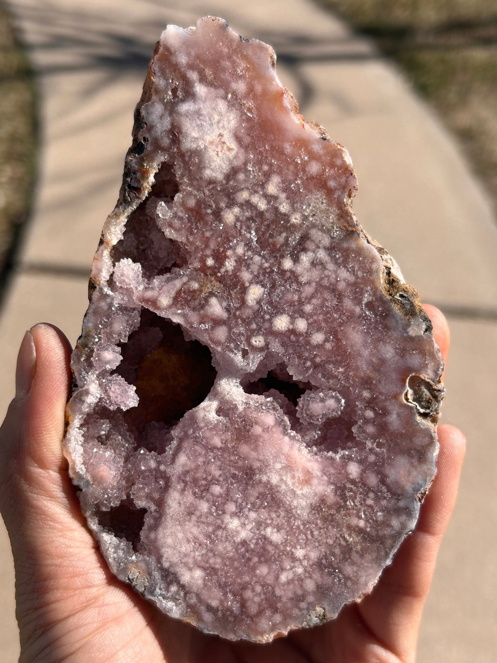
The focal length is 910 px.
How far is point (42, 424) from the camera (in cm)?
24.6
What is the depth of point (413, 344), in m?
0.237
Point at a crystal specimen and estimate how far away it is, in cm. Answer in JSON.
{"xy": [246, 360], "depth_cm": 23.9}
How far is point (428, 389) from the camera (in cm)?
23.8
